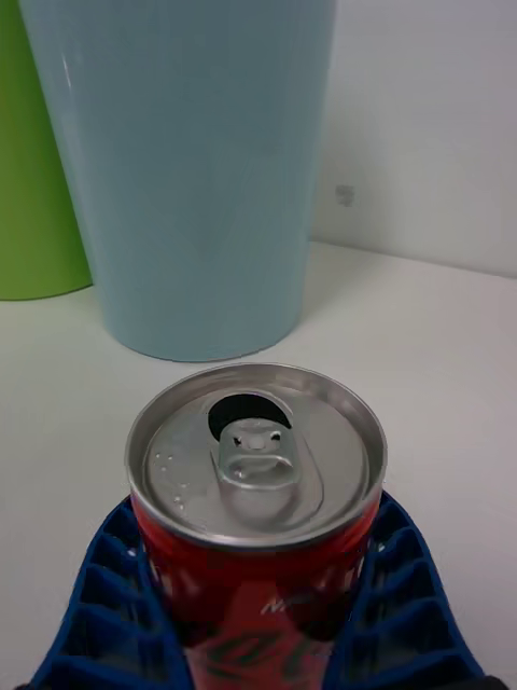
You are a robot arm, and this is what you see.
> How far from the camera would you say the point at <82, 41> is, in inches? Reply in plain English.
Its depth is about 6.6 in.
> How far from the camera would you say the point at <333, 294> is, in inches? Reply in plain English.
Its depth is about 13.3 in.
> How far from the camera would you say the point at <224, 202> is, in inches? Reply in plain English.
Its depth is about 8.3 in.
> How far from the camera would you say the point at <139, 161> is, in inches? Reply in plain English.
Its depth is about 7.6 in.
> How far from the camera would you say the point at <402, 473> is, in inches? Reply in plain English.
Its depth is about 8.0 in.
